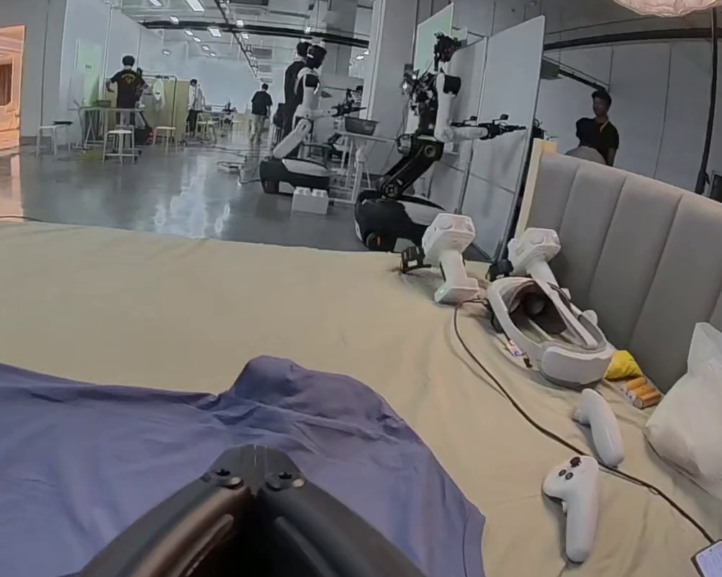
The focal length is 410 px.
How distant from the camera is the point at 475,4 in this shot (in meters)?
5.503

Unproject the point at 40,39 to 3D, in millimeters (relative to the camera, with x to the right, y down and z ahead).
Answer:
(-4821, -4032, 4230)

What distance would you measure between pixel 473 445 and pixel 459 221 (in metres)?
0.544

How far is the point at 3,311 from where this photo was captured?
18.02 inches

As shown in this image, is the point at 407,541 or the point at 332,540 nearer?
the point at 332,540

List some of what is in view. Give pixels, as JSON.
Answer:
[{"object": "grey headboard", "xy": [689, 254]}, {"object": "headset", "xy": [546, 332]}]

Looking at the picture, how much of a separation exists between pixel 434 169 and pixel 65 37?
5874 millimetres

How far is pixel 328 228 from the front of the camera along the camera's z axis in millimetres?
3170

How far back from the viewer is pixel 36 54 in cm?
430.2

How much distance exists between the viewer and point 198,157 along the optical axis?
5240mm

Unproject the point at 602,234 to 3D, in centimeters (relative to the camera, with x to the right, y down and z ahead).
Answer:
(55.8, -11.3, 84.2)

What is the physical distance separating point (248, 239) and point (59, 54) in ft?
17.648

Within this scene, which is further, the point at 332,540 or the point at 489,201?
the point at 489,201

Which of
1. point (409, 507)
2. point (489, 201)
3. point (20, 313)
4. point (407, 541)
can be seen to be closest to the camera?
point (407, 541)

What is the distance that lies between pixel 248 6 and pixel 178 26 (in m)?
1.291

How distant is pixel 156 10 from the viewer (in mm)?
5385

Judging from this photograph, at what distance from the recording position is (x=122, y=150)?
4.431 meters

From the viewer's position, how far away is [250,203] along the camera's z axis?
3520 millimetres
